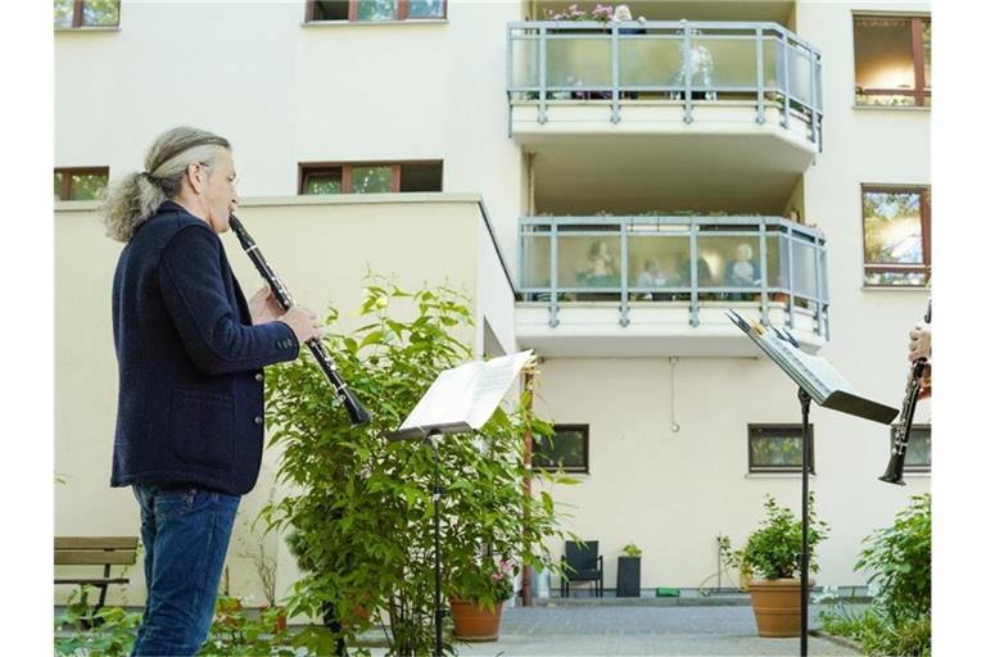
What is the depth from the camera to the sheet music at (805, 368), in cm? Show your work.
Opposite edges: (756, 335), (855, 394)
Actual size across the line of sight ≈ 40.0 cm
Size in pixels = √((855 − 756)² + (394 − 335)²) = 115 px
Focal length ≈ 1230 px
Distance from the camera = focal length × actual size ÷ size in pixels = 1230 × 40.0 ÷ 115 = 427.8 cm
